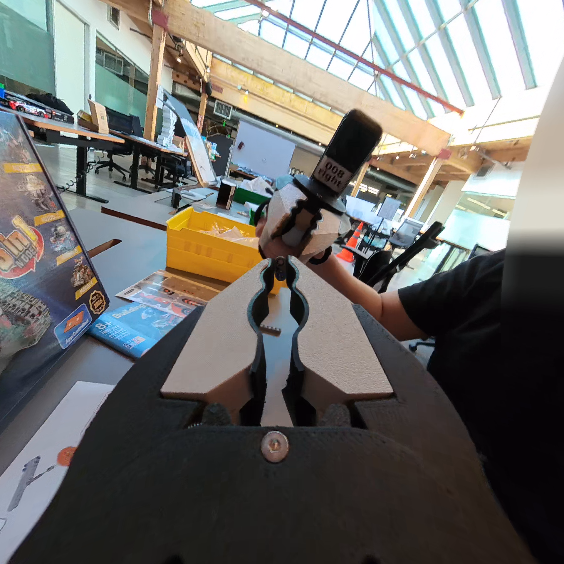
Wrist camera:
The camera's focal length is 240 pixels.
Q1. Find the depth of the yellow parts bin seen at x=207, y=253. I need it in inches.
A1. around 20.5 in

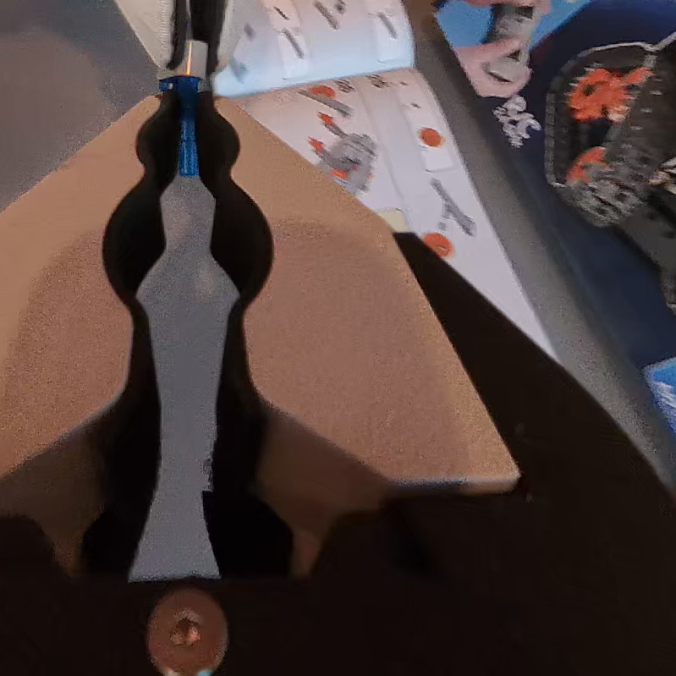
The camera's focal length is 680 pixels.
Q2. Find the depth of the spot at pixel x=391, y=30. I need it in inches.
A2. around 15.3 in

